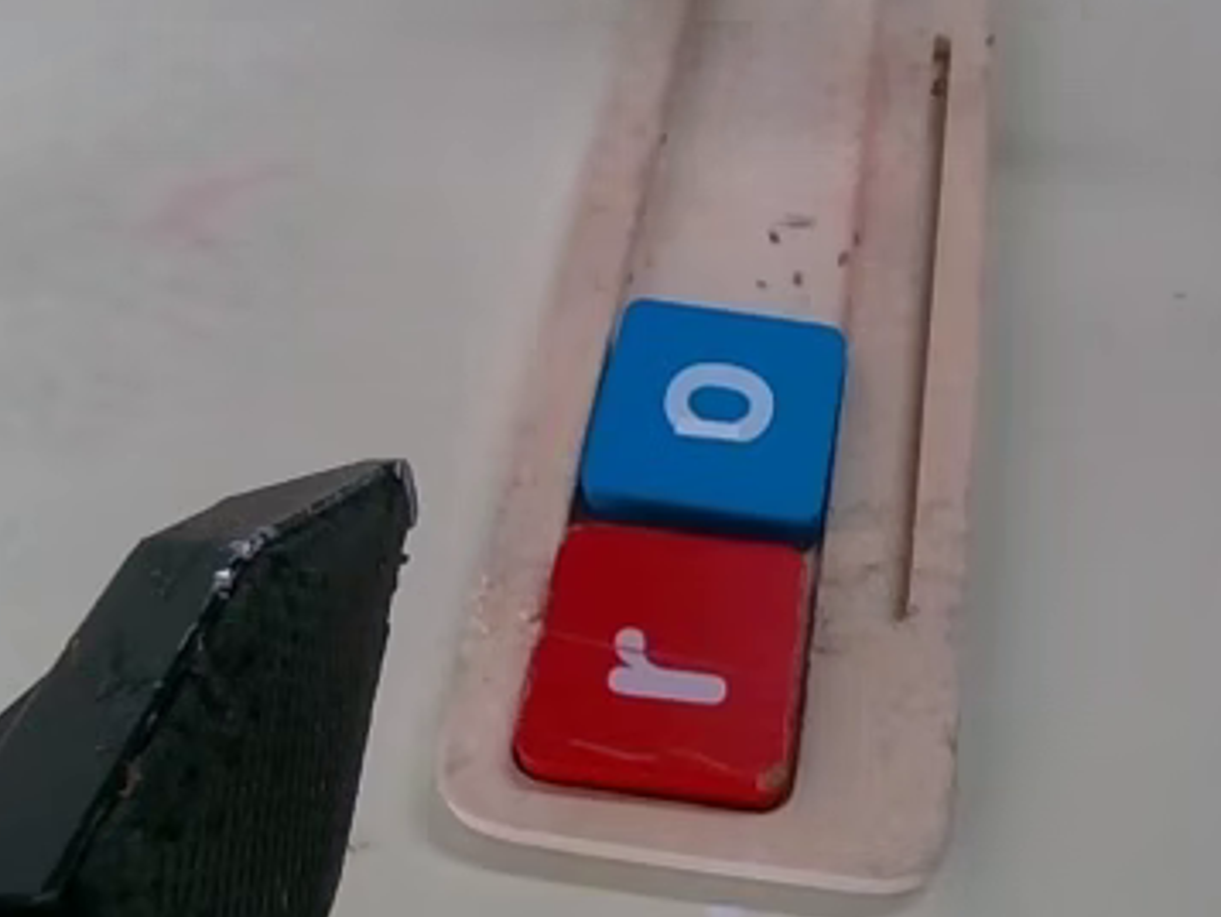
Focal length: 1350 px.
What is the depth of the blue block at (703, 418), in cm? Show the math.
True span ≈ 3.1 cm
Edge pixels: (597, 404), (834, 437)
Span in the image = √((834 − 597)² + (437 − 404)²) = 239 px
Depth = focal length × true span ÷ span in the image = 1350 × 3.1 ÷ 239 = 17.5 cm
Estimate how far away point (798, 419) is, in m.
0.175
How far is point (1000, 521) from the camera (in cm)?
17.9
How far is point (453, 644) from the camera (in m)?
0.166
